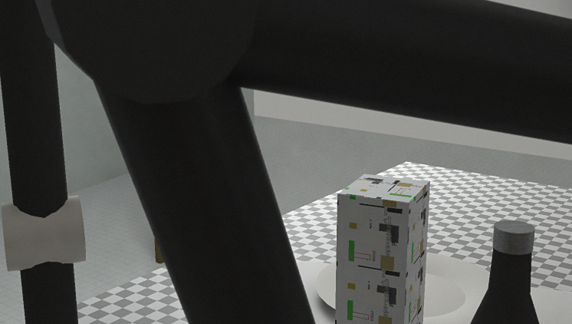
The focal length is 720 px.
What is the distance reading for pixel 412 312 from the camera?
74.6 centimetres

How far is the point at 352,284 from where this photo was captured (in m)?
0.73

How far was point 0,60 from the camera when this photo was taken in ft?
1.97

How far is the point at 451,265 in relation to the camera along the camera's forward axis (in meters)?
1.04

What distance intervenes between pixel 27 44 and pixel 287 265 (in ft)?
1.29

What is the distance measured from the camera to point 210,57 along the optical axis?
9.52 inches

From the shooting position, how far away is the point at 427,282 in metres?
1.01

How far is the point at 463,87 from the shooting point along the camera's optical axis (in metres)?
0.27

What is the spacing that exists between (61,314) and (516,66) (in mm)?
497

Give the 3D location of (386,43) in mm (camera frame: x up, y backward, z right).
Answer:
(43, -261, 36)

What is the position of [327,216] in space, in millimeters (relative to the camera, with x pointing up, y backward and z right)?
(-97, -1303, 74)

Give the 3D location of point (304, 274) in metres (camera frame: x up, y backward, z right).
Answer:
(-0.162, -1.043, 0.027)

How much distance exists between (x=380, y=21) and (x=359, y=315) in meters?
0.52

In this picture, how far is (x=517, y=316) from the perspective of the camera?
0.55 meters

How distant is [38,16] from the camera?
0.60 m

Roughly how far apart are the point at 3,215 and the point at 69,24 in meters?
0.43

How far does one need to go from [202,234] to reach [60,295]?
16.29 inches

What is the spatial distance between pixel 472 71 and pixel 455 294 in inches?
29.31
